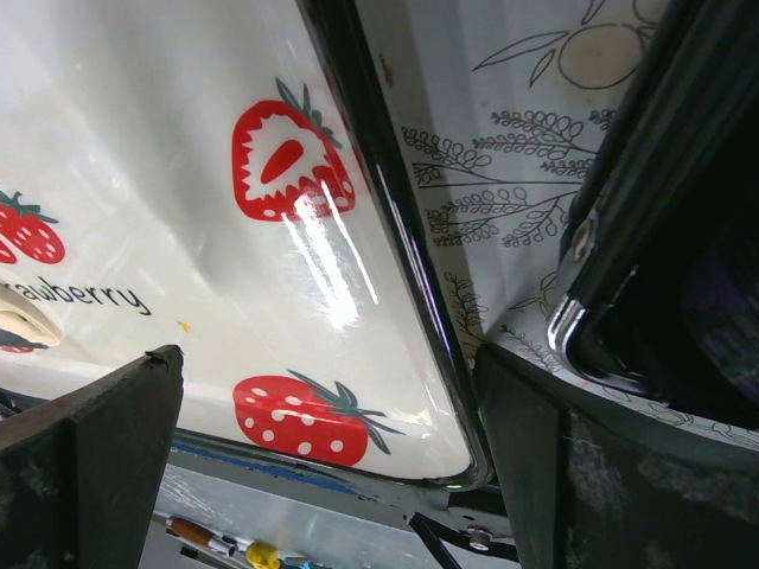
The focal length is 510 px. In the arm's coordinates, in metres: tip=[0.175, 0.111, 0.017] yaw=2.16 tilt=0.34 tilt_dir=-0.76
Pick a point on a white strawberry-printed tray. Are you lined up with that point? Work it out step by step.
White strawberry-printed tray: pixel (94, 145)
Spot straight below the gripper: (343, 316)
Gap right in the picture ≈ -0.070 m
Gap up in the picture ≈ 0.045 m
Picture right, in the arm's axes = (cos(yaw), sin(yaw)) = (cos(2.16), sin(2.16)) = (-0.556, 0.831)
Picture up, in the arm's axes = (-sin(yaw), cos(yaw)) = (-0.831, -0.556)
Move = gap right × picture right + gap up × picture up = -0.070 × (-0.556, 0.831) + 0.045 × (-0.831, -0.556) = (0.002, -0.083) m
New position = tip + move = (0.175, 0.111) + (0.002, -0.083) = (0.177, 0.028) m
Length of the move = √(0.002² + (-0.083)²) = 0.083 m
Lined up (within 0.02 m)? 0.083 ≥ 0.02, so no
